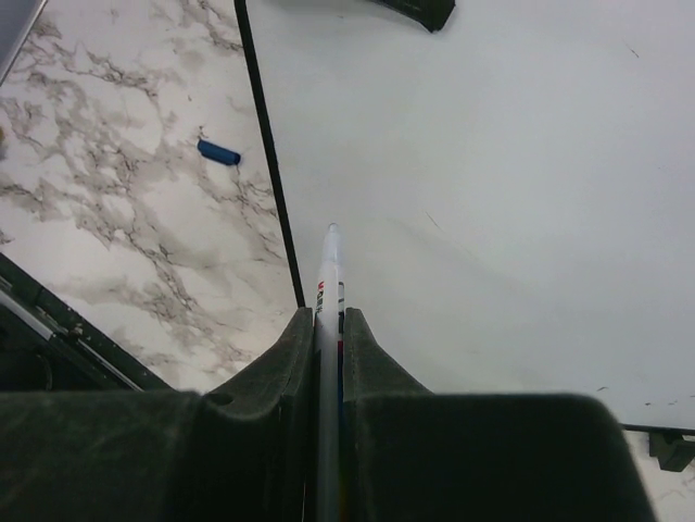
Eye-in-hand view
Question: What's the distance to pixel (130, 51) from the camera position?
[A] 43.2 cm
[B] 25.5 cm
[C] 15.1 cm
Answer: A

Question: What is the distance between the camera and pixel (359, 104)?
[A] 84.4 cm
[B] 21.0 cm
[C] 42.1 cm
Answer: B

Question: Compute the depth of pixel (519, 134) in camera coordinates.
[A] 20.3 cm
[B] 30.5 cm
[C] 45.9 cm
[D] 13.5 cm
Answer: A

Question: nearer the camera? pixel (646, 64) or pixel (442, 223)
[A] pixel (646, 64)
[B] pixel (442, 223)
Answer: A

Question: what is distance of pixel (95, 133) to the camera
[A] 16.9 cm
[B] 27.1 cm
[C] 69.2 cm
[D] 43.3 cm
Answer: D

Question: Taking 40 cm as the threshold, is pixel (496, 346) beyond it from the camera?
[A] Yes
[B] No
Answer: B

